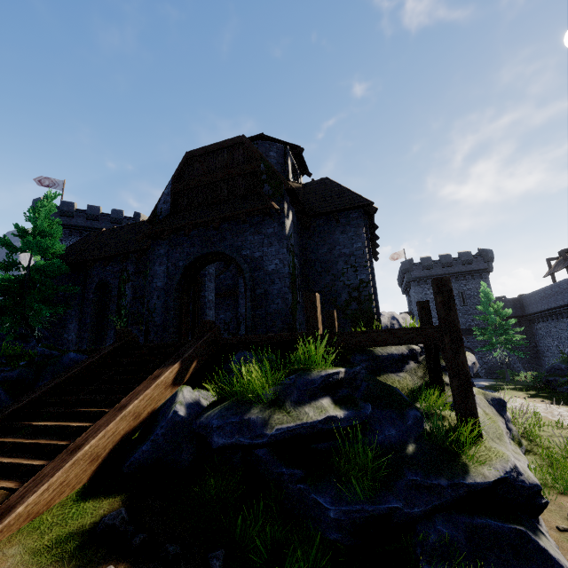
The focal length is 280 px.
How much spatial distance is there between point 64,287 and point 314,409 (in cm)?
1666

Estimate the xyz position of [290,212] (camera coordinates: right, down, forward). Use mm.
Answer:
(276, -2960, 11766)

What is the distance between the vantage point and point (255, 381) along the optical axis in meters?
5.04

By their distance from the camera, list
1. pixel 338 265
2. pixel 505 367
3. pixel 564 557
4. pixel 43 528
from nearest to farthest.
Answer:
pixel 43 528, pixel 564 557, pixel 338 265, pixel 505 367

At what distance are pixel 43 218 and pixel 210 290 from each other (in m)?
10.5

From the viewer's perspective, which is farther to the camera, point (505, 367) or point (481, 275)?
point (481, 275)

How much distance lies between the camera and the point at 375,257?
18859mm

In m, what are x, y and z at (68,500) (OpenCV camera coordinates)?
(-2.92, 2.93, 3.85)

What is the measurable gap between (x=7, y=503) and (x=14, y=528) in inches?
13.9

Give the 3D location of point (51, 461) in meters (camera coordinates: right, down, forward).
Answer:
(-3.35, 2.56, 4.09)

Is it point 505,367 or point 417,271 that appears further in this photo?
point 417,271

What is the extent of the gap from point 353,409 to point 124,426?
4.00 m

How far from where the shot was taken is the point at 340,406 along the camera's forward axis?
16.7ft

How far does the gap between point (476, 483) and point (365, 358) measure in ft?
15.6

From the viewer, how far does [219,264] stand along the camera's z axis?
2158 cm

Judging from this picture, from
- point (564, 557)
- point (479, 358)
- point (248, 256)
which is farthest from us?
point (479, 358)

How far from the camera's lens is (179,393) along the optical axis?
17.2 ft

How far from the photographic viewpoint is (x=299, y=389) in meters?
5.00

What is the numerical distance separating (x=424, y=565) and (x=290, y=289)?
751 cm

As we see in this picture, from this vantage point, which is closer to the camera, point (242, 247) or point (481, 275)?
point (242, 247)

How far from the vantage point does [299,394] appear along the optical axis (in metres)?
4.95

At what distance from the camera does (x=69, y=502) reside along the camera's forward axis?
12.5ft

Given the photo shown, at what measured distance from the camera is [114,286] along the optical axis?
17016mm
